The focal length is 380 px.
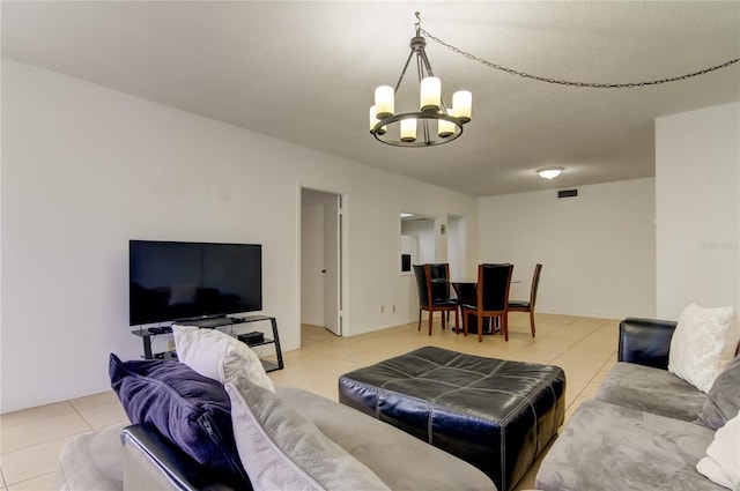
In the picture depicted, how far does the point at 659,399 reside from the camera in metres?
1.77

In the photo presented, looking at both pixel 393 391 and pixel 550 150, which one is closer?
pixel 393 391

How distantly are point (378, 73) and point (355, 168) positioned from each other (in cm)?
250

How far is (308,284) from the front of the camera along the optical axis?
595cm

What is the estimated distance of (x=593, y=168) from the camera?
5.52 metres

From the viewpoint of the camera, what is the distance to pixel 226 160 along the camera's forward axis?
148 inches

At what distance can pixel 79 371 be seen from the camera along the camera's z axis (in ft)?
9.38

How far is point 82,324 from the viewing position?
288 centimetres

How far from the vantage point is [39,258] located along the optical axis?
2686mm

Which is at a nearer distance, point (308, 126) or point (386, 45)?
point (386, 45)

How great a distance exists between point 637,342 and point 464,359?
110cm

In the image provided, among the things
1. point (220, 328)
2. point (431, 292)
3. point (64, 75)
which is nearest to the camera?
point (64, 75)

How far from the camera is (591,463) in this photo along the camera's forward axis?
123cm

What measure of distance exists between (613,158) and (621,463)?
488 cm

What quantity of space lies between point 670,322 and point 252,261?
3368 mm

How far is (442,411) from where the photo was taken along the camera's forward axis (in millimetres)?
1722

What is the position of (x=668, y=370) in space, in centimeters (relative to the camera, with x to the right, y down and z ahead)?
(173, 72, 218)

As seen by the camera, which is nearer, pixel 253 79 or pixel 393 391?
pixel 393 391

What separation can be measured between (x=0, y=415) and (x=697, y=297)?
5.55 m

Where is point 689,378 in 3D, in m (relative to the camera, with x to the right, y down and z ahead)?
(1.65, 0.69, 1.94)

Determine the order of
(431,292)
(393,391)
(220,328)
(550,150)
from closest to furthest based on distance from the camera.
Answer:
(393,391), (220,328), (550,150), (431,292)

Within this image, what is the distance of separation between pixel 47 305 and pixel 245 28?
2397 millimetres

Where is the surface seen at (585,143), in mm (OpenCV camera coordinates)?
(2521, -1189, 4402)
